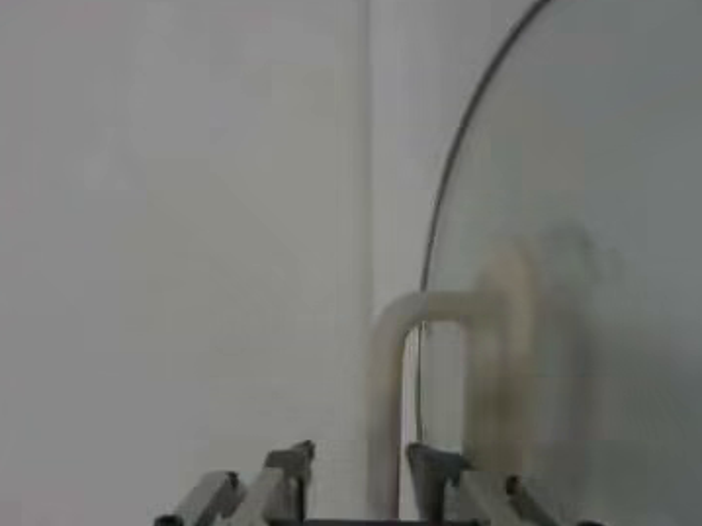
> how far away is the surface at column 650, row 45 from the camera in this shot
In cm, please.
18.3 cm
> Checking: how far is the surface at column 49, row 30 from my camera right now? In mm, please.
428 mm
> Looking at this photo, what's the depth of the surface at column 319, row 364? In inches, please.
18.1 in
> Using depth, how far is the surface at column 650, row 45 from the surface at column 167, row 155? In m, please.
0.333 m
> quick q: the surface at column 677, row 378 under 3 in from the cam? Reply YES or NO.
NO
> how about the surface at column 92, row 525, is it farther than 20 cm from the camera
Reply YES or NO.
YES
